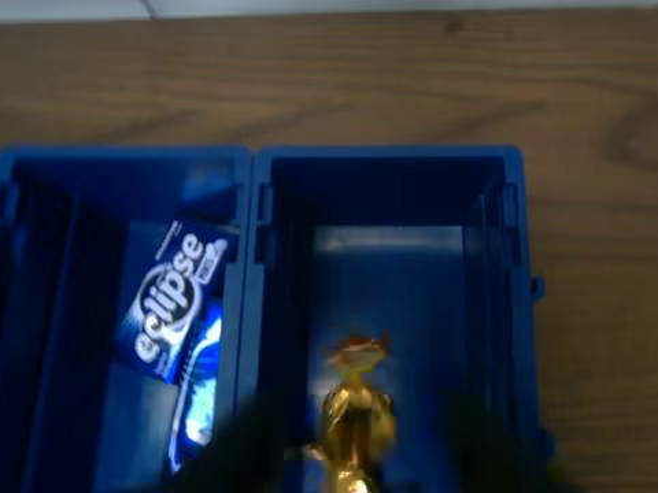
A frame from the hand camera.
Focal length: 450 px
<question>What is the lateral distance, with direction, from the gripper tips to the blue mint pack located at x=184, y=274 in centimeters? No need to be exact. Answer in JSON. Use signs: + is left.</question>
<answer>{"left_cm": 9}</answer>
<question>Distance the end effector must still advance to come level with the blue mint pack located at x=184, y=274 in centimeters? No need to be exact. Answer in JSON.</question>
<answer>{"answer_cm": 11}</answer>
